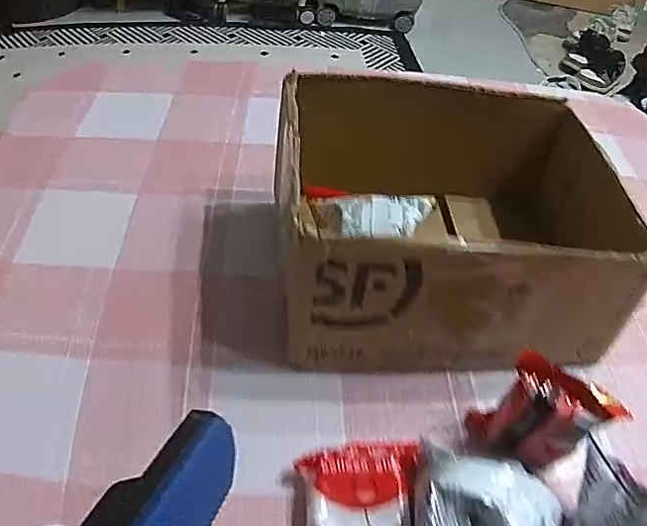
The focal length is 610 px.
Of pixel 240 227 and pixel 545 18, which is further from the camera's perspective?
pixel 545 18

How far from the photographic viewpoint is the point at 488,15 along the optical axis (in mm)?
2105

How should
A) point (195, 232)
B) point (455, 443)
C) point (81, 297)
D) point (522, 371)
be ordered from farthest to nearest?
point (195, 232) > point (81, 297) > point (455, 443) > point (522, 371)

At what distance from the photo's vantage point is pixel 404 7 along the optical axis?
1.794 metres

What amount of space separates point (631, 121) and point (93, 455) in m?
0.635

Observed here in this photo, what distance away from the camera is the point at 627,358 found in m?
0.371

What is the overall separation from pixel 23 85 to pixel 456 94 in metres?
1.396

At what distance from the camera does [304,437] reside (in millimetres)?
319

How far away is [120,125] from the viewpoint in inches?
20.34

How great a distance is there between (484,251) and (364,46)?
1.570 metres

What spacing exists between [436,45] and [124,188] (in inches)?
62.42

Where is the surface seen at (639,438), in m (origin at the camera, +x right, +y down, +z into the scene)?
(0.187, 0.109, 0.324)

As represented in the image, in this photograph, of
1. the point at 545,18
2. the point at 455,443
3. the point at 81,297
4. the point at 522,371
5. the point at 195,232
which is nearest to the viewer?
the point at 522,371

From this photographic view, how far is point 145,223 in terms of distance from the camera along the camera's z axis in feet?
1.409

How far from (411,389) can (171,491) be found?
10.44 inches

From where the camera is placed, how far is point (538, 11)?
7.305 feet

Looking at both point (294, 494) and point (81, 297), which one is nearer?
point (294, 494)

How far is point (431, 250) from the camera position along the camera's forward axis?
0.926ft

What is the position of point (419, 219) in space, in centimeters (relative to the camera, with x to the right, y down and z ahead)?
(5.9, -2.7, 37.4)

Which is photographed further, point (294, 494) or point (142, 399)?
point (142, 399)

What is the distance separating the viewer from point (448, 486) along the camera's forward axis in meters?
0.251

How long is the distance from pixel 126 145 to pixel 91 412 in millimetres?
257

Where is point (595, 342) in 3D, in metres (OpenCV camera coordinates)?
(0.164, 0.049, 0.344)
